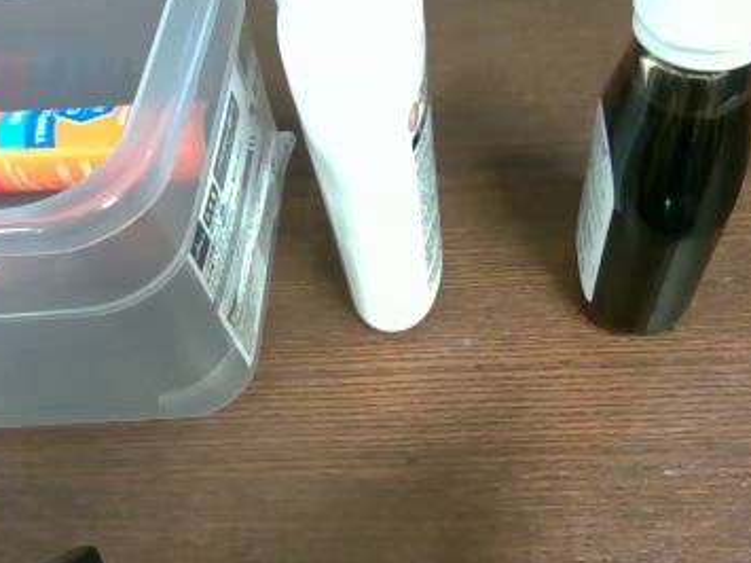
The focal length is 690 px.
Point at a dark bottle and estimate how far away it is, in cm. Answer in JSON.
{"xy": [678, 104], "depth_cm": 14.5}
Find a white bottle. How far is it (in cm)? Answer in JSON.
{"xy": [352, 9], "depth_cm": 12.8}
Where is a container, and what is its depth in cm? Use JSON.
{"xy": [5, 307], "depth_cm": 14.3}
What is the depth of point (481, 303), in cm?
22.1
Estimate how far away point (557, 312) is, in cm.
21.7
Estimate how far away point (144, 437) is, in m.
0.205
